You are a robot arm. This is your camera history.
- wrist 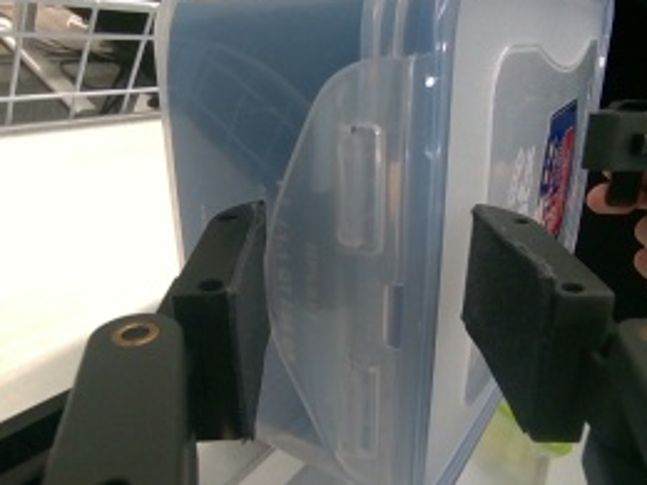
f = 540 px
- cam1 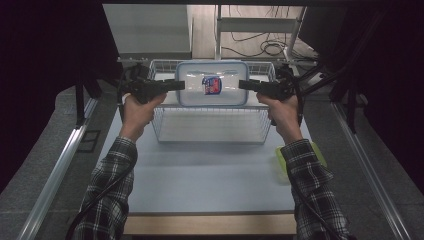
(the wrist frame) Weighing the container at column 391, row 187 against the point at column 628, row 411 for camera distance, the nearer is the point at column 628, row 411.
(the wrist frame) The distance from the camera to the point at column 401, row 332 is 12.9 cm.
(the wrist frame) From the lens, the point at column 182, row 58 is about 16.0 cm away.
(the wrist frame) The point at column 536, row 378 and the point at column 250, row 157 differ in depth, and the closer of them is the point at column 536, row 378.
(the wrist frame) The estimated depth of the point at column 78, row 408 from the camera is 6.1 cm.
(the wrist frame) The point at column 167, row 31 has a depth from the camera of 16.1 cm.
